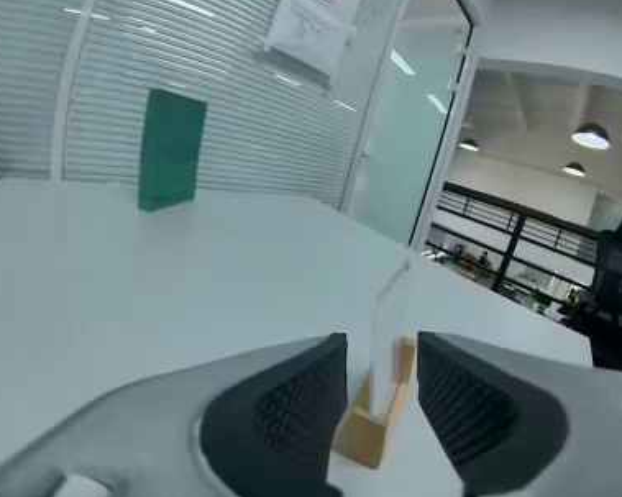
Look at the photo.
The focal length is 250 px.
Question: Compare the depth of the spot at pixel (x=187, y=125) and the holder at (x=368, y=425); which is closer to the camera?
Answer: holder at (x=368, y=425)

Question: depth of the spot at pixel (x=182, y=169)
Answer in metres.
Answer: 0.597

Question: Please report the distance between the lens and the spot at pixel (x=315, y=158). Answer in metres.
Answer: 1.037

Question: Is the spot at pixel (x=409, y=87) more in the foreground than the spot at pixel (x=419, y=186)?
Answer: Yep

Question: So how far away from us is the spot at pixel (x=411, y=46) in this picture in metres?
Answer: 1.077

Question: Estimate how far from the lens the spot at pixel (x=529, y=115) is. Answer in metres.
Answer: 3.130

